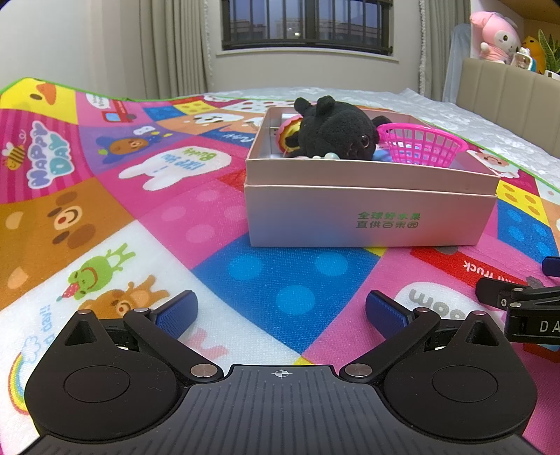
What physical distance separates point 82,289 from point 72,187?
9.27 inches

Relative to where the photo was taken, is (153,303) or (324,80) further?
(324,80)

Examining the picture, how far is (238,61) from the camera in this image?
1690mm

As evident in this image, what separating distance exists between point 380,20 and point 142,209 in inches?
94.42

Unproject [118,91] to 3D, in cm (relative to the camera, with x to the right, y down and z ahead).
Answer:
(-95.9, -81.3, 115.7)

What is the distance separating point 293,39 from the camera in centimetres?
165.3

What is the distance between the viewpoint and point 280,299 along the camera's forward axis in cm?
15.2

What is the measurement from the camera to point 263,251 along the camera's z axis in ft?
0.617

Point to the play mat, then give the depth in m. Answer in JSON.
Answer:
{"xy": [105, 217], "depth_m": 0.230}

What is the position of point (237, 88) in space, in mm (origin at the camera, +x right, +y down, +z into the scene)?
(-342, -1103, 1813)

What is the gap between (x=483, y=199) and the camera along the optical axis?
0.522 feet

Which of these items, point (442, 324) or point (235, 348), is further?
point (235, 348)

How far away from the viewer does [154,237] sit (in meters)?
0.200

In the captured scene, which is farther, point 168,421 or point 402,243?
point 402,243

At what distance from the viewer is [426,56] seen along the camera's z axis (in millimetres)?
1553

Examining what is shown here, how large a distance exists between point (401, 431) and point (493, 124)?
4.323ft

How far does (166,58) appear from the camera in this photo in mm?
1519

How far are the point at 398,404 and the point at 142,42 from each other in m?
2.253
